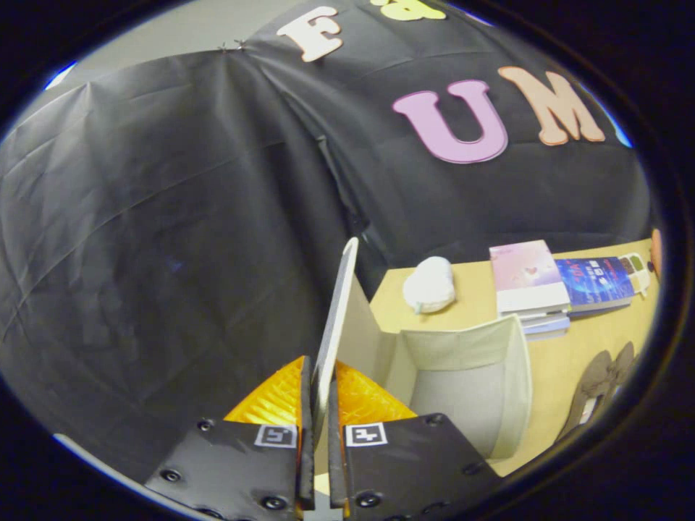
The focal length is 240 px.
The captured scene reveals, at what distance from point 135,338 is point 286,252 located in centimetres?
45.5

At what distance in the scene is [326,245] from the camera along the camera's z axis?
0.79 metres

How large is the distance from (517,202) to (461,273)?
0.35 m

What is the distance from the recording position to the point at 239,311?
1.675ft

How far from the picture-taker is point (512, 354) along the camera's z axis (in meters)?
0.31

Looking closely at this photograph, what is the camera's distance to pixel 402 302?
0.72 m

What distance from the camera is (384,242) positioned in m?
0.96

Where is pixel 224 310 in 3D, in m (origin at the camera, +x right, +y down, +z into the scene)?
(-0.278, 0.129, 0.479)

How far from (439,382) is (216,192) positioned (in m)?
0.68

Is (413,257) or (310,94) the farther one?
(413,257)

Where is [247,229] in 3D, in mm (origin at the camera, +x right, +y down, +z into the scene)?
(-244, -89, 542)

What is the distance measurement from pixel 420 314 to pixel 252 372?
1.607ft

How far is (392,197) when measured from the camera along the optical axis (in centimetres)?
83.0

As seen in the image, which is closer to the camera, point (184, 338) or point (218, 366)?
point (184, 338)

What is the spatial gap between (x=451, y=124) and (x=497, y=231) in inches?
17.60

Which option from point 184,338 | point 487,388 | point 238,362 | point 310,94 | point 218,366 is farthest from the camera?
point 310,94

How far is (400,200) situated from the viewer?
82.5cm

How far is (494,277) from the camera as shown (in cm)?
46.9

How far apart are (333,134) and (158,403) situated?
105.0cm

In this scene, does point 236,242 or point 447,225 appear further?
point 447,225

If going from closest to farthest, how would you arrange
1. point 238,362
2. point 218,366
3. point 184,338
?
point 184,338, point 218,366, point 238,362

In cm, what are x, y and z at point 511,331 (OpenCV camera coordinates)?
(28.0, 12.9, 31.3)

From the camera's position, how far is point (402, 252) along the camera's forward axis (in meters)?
0.95
